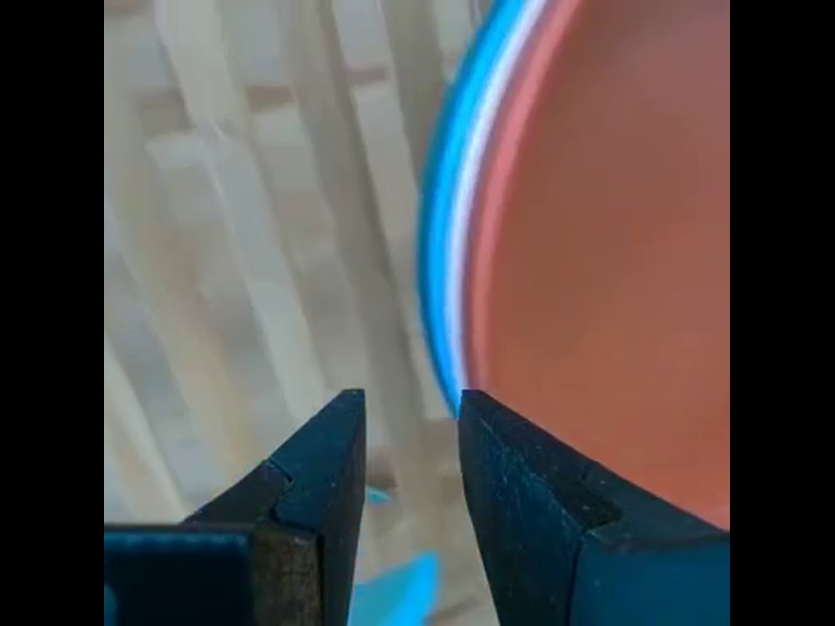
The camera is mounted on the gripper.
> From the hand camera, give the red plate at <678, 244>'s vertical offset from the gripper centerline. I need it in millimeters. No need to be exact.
up by 19 mm
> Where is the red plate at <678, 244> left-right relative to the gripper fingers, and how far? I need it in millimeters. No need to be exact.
right by 83 mm
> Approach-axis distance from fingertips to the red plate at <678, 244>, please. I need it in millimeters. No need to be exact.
around 71 mm
